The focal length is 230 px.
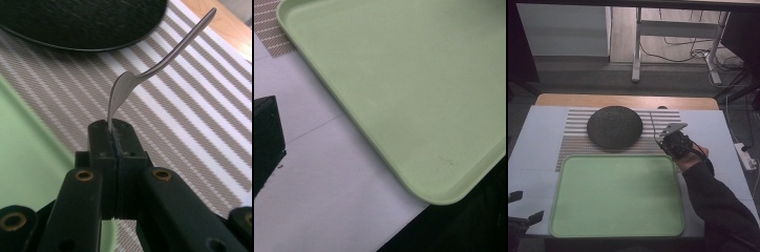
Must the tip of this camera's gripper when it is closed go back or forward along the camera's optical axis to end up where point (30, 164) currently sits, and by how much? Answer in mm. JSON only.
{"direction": "forward", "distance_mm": 36}

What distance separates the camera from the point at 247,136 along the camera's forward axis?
23.5 centimetres

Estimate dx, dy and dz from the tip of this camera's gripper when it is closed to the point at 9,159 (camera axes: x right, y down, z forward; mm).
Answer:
(-69, 14, 33)

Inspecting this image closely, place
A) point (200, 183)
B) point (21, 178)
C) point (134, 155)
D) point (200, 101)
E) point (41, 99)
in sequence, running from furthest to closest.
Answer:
1. point (200, 101)
2. point (200, 183)
3. point (41, 99)
4. point (21, 178)
5. point (134, 155)

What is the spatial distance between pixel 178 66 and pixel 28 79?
0.147 meters

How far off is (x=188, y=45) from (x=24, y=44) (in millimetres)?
170

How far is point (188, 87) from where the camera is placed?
0.767 ft

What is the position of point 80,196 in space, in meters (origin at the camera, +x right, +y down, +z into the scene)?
(-0.013, 0.020, 0.063)

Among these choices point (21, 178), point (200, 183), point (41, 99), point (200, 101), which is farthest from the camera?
point (200, 101)

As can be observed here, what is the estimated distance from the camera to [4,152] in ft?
0.475

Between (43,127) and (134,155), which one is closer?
(134,155)

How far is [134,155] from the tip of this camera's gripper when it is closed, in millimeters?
29

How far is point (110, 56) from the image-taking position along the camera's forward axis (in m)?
0.216

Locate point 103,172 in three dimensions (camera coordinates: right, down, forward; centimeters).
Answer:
(-0.8, 1.7, 8.2)

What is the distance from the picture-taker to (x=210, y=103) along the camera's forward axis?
0.774 ft

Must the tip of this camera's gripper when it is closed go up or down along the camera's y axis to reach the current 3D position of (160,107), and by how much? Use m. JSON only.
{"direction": "up", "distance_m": 0.025}

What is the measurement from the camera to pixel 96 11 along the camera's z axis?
22.1 cm

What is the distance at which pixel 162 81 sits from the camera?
226 mm

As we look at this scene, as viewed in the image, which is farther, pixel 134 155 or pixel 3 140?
pixel 3 140

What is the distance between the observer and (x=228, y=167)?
0.698ft

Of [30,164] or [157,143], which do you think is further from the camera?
[157,143]

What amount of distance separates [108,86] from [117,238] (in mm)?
121

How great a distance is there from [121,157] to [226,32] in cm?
27.1

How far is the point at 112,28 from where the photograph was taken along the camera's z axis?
21.2cm

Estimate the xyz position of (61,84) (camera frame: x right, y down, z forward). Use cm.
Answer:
(-5.4, -3.5, 18.5)

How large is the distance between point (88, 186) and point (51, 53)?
159 mm

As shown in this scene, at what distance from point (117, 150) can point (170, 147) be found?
11.9 cm
